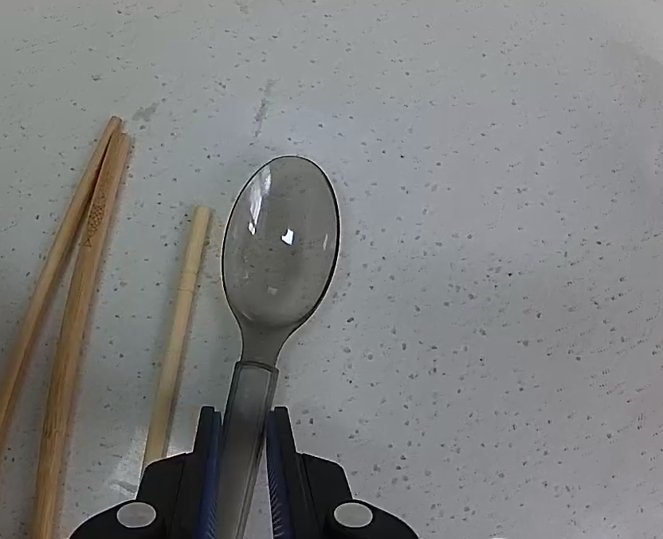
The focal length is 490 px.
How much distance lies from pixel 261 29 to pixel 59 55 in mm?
87

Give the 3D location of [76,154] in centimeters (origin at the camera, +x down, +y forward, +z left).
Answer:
(-4.3, 15.6, 9.0)

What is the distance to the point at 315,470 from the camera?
0.092 meters

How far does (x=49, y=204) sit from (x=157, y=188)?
41mm

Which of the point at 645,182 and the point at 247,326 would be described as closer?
the point at 247,326

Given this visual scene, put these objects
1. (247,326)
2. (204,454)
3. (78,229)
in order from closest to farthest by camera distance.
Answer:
(204,454) → (247,326) → (78,229)

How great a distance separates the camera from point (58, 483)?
0.122 m

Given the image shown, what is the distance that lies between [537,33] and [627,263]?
0.101 metres

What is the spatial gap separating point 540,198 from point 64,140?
0.557ft

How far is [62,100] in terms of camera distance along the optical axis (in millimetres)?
163

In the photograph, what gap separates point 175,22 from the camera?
17.5 cm

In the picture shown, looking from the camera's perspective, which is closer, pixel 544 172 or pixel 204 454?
pixel 204 454

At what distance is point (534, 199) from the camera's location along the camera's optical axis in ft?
0.507

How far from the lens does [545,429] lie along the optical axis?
13.3cm

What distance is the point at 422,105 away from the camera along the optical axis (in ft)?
0.537

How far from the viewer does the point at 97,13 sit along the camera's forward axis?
17.8cm

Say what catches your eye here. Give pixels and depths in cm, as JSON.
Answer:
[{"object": "translucent grey spoon", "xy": [284, 239], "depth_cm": 13.1}, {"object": "white speckled counter", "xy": [521, 277], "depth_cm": 14.6}]

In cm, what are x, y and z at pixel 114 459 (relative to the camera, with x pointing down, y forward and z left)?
(5.6, 12.6, 6.3)
